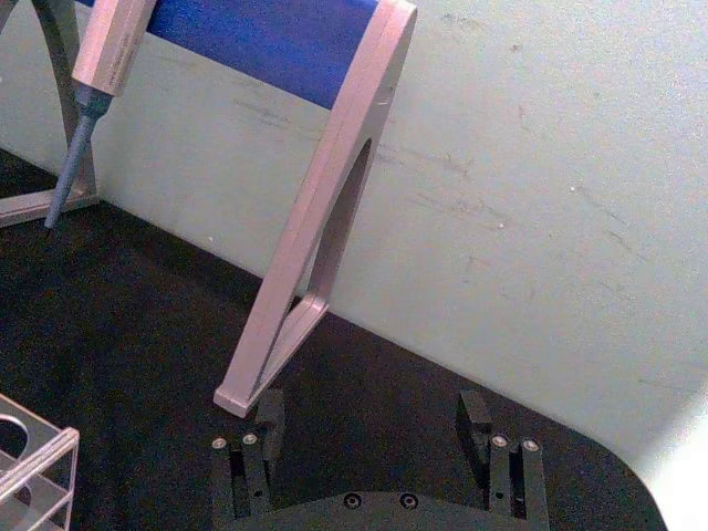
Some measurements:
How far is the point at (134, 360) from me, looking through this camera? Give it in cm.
30.8 cm

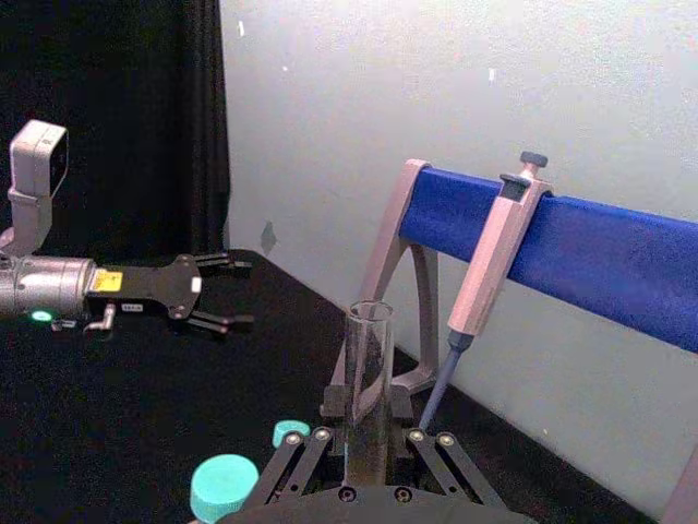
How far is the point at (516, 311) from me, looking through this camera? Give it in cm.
45.8 cm

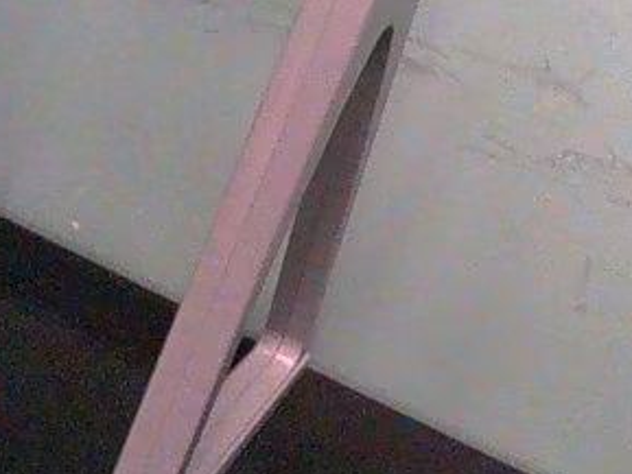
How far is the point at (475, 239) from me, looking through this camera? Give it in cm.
40.9 cm

